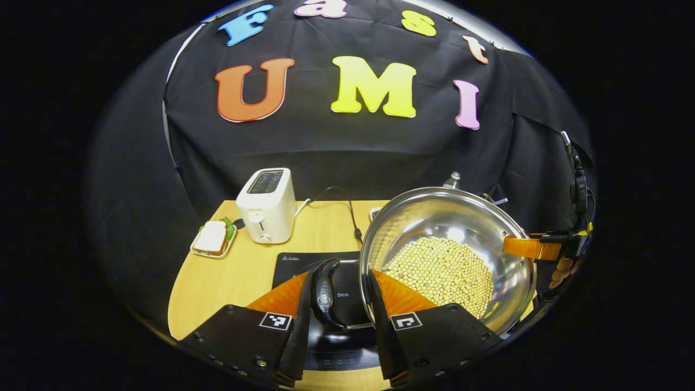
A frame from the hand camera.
Could you figure out which of point (259, 193) and the steel pot seen at (434, 214) is farther away?
Point (259, 193) is more distant.
Estimate the camera's range to the white toaster seen at (267, 205).
It's roughly 36.0 centimetres from the lens.
Determine whether the black induction cooktop seen at (296, 263) is positioned at a distance of less than 25 centimetres from the camera.
no
please estimate depth for the small plate seen at (216, 255)
Around 34.9 centimetres.
Calculate the distance from the steel pot seen at (434, 214) to the small plate seen at (216, 255).
Looks like 51.5 centimetres.
Would point (439, 241) be more than 10 centimetres from the camera in this shot?
yes
Point (203, 201) is how far from the camera?
Somewhere near 62.3 centimetres.
In the actual world, the black induction cooktop seen at (296, 263) is how far from the white toaster seen at (267, 205)?
I get 15.9 centimetres.
